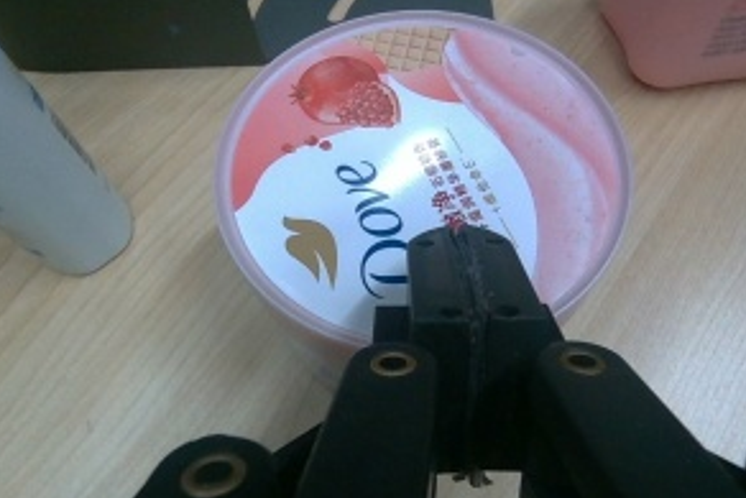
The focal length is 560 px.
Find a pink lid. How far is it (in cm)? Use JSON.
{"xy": [420, 123], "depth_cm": 12.3}
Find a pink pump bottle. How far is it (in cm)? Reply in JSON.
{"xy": [708, 11], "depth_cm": 18.9}
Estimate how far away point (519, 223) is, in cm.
10.7
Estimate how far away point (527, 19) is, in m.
0.249
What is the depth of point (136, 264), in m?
0.196
